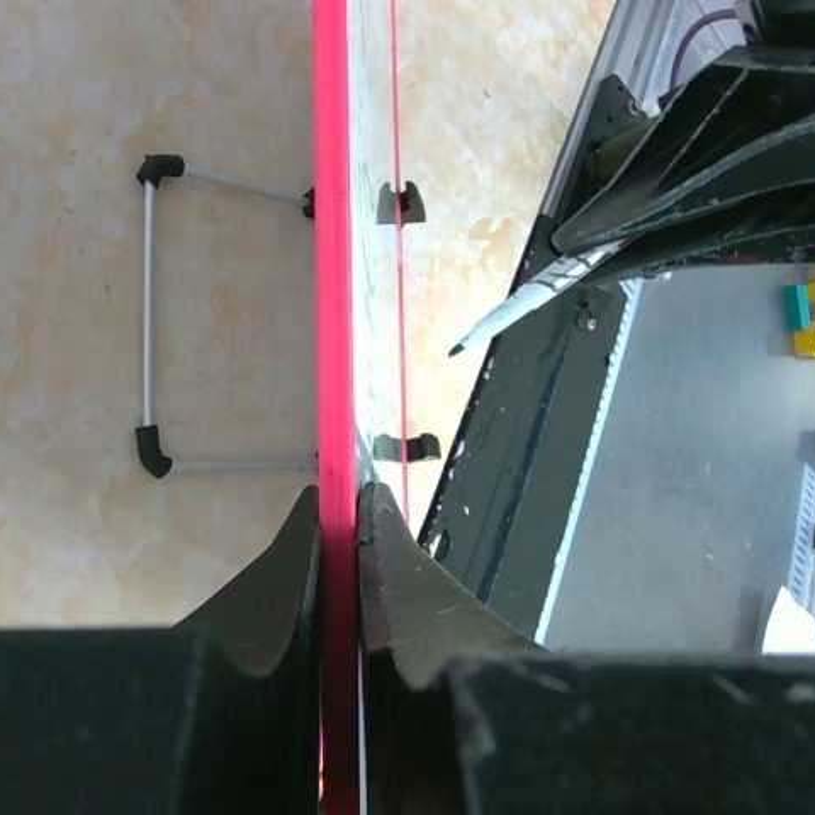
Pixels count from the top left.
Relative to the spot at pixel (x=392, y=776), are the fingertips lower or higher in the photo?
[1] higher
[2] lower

[1]

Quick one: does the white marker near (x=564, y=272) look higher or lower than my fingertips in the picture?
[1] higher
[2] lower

[1]

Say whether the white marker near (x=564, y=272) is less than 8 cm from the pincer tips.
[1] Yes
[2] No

[2]

